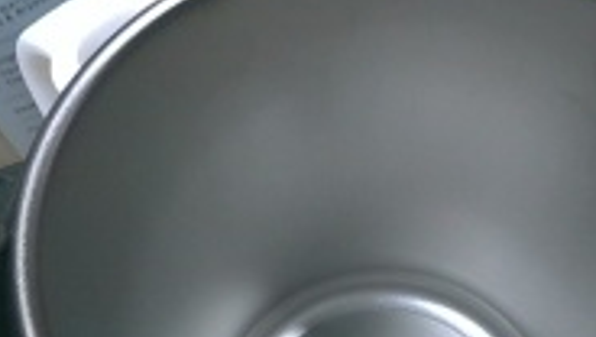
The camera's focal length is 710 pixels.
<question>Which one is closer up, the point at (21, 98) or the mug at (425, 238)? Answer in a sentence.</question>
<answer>The mug at (425, 238) is closer to the camera.</answer>
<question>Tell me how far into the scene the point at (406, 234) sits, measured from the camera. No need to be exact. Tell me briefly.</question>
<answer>Roughly 11 cm from the viewpoint.</answer>
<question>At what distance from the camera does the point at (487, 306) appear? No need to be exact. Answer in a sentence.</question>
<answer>The depth is 11 cm.</answer>
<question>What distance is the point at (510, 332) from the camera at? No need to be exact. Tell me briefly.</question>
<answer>Around 10 cm.</answer>
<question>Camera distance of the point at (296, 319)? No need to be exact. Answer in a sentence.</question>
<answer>I'd say 11 cm.</answer>
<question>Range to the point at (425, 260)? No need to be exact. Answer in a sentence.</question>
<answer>That's 11 cm.</answer>
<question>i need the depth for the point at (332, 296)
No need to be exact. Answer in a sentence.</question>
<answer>The camera is 11 cm from the point at (332, 296).</answer>
